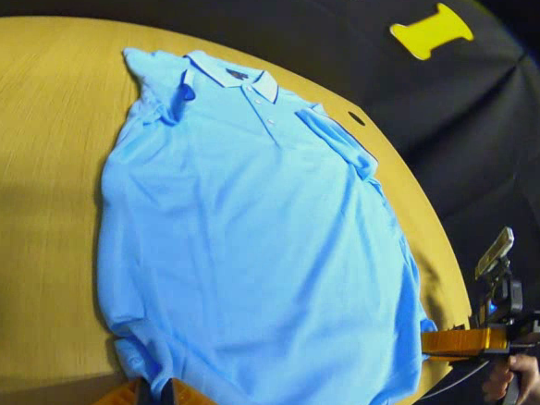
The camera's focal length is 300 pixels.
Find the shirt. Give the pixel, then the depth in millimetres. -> (246,237), 223 millimeters
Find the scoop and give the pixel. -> Not visible
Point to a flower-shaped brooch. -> Can't see any flower-shaped brooch
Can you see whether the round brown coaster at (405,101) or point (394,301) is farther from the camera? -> Not found
